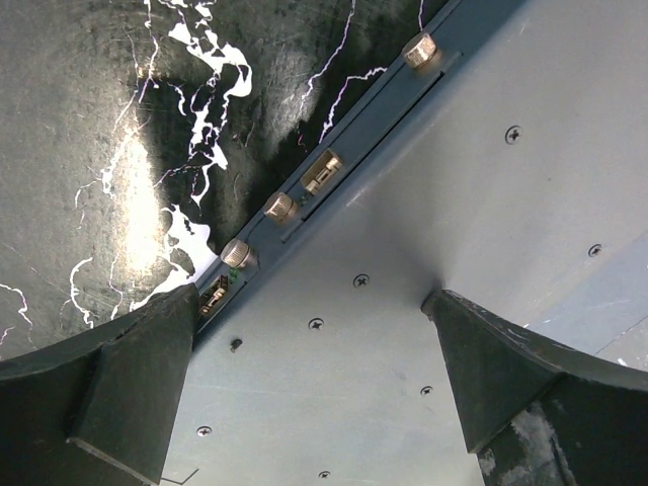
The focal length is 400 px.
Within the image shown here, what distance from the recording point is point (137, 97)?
137mm

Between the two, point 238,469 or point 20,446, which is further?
point 238,469

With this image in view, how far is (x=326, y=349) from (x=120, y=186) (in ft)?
0.331

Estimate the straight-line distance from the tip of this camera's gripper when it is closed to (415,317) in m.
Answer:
0.038

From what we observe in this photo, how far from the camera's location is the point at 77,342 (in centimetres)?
8.8

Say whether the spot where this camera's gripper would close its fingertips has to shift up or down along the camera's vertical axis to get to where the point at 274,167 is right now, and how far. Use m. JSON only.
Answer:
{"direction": "up", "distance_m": 0.051}

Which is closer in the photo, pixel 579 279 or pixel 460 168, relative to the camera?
pixel 460 168

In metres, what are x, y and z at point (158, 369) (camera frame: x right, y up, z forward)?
(-0.045, -0.033, 0.107)

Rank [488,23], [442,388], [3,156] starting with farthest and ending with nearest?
[442,388]
[3,156]
[488,23]

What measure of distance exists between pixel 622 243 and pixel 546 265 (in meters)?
0.034

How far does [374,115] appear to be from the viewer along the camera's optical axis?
13.4cm

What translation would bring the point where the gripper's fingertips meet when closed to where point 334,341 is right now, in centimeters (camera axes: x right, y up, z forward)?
(0.5, -1.7, 0.1)

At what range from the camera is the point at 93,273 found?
0.166 metres

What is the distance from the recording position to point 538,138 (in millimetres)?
126

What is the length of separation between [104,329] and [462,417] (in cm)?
10.5

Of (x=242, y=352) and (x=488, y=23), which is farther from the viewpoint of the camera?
(x=242, y=352)

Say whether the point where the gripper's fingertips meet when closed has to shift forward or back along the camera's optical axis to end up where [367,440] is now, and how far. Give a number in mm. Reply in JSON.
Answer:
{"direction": "forward", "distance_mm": 37}

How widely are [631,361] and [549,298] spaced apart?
0.081 meters

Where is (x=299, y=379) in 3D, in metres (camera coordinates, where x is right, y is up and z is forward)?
(-0.010, -0.053, 0.157)

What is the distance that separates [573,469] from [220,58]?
0.149 m

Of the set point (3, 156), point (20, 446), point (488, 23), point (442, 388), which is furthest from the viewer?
point (442, 388)

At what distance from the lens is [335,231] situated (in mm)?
127

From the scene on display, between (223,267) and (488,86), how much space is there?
0.372 ft

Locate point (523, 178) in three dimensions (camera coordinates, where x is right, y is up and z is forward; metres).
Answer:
(0.067, 0.023, 0.132)

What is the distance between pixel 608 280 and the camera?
16.6cm

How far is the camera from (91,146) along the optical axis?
14.2 centimetres

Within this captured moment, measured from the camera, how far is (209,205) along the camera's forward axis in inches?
6.34
